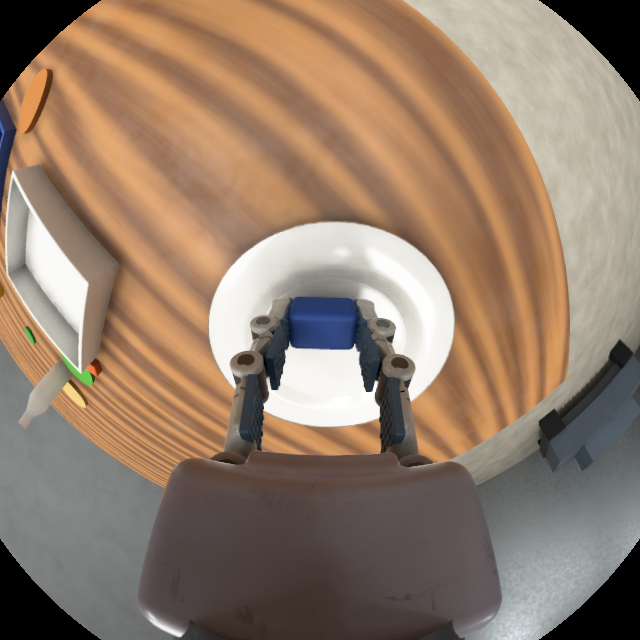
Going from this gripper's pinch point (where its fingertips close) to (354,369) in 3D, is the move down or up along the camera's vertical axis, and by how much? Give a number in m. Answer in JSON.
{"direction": "down", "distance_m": 0.041}

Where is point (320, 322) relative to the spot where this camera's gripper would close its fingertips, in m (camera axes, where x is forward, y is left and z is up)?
(-0.010, 0.001, 0.003)

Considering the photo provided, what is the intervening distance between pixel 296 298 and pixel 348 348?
0.045m

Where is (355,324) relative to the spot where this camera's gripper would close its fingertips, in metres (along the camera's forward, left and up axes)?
(-0.008, -0.018, 0.002)

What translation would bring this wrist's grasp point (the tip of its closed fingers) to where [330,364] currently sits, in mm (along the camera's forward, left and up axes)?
(66, -8, -35)

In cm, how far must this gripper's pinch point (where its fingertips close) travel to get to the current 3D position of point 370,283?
5.1

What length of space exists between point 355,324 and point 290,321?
0.037 m

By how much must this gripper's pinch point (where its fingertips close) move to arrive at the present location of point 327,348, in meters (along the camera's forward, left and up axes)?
(0.000, -0.003, -0.013)

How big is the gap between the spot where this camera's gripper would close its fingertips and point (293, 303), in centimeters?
2.3

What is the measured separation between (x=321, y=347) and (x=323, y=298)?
31 mm

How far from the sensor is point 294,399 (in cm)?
22.4

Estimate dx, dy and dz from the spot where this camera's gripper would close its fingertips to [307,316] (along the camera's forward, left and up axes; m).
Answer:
(-0.010, 0.009, 0.007)

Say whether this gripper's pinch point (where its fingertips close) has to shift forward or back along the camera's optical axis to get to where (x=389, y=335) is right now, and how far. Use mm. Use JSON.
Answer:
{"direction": "back", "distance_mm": 22}

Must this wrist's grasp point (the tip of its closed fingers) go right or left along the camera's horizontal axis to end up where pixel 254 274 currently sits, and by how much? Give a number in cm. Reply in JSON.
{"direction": "left", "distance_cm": 4.6}

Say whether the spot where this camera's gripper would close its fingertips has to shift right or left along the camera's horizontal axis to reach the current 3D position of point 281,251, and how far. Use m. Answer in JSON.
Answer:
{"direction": "left", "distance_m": 0.026}

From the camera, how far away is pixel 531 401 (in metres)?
0.267

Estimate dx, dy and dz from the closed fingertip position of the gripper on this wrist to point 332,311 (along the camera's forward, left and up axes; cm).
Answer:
(-0.8, -0.5, 0.9)

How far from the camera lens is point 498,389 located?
24.0cm

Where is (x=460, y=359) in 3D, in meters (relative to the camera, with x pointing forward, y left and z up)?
(0.210, -0.146, -0.041)

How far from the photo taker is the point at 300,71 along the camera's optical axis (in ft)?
0.294
